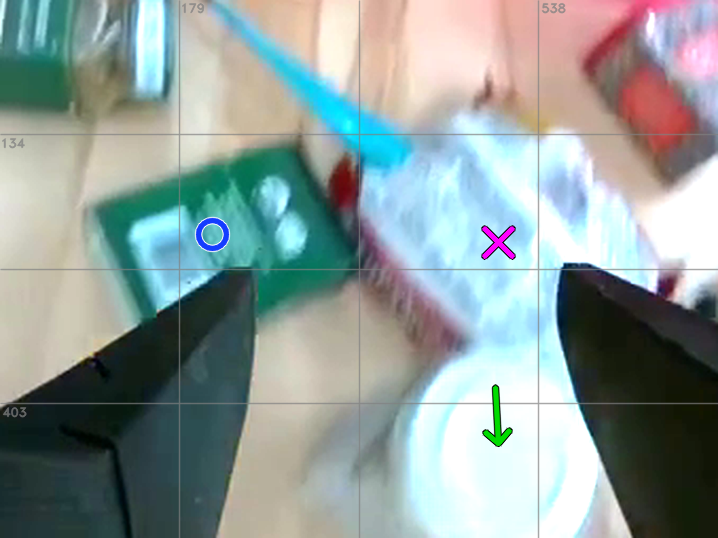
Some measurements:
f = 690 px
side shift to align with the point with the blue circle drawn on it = left: 60 mm
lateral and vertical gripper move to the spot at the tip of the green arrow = right: 21 mm, down: 52 mm
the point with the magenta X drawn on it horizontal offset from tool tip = right: 42 mm
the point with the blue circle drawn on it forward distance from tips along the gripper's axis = 119 mm
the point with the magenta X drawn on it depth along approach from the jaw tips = 138 mm
